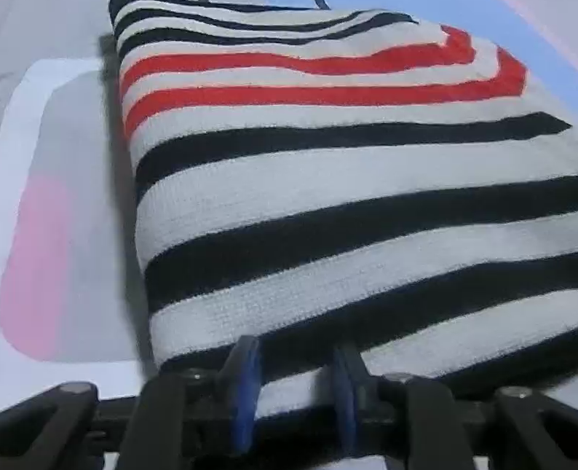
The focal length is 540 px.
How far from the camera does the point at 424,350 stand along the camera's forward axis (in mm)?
150

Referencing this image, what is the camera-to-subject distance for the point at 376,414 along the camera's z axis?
10.1 cm

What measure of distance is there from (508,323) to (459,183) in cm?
5.5

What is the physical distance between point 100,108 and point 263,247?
16.6 centimetres

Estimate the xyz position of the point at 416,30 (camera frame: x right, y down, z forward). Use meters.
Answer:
(0.072, -0.117, 0.293)

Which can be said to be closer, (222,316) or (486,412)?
(486,412)

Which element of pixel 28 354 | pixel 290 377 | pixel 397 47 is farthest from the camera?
pixel 397 47

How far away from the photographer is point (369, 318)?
0.152 meters

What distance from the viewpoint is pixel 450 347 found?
0.152 metres

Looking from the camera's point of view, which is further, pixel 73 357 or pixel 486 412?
pixel 73 357

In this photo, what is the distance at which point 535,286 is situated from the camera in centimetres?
17.0

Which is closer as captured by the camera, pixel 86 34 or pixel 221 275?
pixel 221 275

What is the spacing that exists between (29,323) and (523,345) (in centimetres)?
16.7

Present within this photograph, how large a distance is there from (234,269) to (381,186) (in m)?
0.059

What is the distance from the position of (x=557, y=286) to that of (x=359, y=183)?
0.257 ft

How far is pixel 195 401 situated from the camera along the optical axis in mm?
103

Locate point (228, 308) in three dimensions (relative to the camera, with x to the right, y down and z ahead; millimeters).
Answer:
(-17, 20, 150)

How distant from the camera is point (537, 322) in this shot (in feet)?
0.537

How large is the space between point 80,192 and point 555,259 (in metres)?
0.194

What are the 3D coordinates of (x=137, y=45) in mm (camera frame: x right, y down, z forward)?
(-74, -92, 248)

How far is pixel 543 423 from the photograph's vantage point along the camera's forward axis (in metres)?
0.086

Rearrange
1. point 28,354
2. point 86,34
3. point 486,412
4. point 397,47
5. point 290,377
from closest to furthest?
point 486,412 < point 290,377 < point 28,354 < point 397,47 < point 86,34

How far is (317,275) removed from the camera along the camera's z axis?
0.514ft
